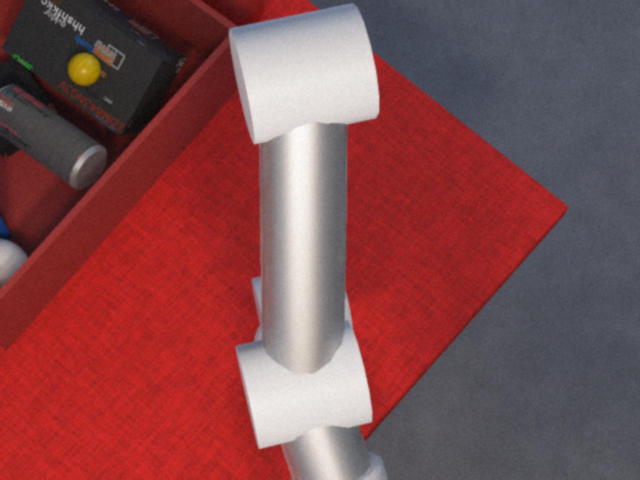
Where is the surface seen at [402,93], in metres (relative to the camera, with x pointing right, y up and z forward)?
(0.093, 0.165, 1.593)

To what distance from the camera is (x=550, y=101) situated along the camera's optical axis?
7.647 feet

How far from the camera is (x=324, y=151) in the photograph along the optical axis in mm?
891

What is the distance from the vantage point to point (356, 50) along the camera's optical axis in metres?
0.863

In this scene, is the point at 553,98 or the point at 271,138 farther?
the point at 553,98

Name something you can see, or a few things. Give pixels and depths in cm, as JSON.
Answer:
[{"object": "box", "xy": [116, 49], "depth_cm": 149.5}]

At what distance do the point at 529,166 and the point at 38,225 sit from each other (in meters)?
1.003

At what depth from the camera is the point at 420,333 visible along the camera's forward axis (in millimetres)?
1499

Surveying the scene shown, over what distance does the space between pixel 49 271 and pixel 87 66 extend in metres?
0.218

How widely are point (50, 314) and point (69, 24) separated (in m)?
0.309

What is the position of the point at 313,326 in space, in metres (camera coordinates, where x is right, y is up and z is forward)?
(-0.004, -0.057, 0.936)

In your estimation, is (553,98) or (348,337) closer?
(348,337)

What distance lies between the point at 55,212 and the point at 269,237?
662mm

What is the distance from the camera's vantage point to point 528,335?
219.6cm

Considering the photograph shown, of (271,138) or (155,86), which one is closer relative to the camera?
(271,138)

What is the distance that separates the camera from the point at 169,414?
4.804ft

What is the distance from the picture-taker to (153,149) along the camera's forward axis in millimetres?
1479

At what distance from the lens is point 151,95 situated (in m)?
1.515
